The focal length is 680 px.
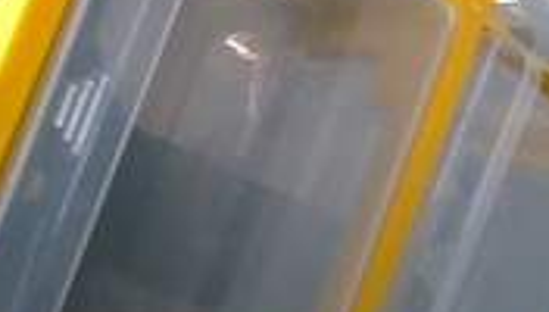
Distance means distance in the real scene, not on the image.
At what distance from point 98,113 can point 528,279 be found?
0.142 meters

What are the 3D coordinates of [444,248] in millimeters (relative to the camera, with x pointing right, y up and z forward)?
(40, -22, 164)

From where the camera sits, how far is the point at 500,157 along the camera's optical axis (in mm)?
169

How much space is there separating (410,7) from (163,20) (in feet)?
0.217

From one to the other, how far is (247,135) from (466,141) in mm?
58

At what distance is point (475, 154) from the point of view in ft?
0.551

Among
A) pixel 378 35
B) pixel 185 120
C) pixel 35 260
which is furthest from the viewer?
pixel 378 35

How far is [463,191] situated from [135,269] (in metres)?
0.082

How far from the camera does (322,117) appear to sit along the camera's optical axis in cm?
14.8

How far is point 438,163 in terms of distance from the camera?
0.163 metres

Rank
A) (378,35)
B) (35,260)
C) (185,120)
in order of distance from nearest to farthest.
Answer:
(35,260) → (185,120) → (378,35)

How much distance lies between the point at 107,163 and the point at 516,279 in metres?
0.133

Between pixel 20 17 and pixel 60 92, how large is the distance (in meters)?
0.013

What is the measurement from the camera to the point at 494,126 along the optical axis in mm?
170

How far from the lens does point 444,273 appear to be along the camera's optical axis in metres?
0.164

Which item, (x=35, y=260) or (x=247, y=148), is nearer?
(x=35, y=260)

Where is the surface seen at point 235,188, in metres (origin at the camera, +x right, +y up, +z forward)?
(-0.008, -0.007, 0.139)

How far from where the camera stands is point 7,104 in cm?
10.5

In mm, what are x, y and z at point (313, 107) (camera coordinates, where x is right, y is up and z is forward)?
(8, 10, 147)

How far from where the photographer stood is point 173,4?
0.376ft

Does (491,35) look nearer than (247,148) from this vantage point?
No

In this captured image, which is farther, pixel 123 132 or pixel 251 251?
pixel 251 251

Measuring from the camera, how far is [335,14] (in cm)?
14.8
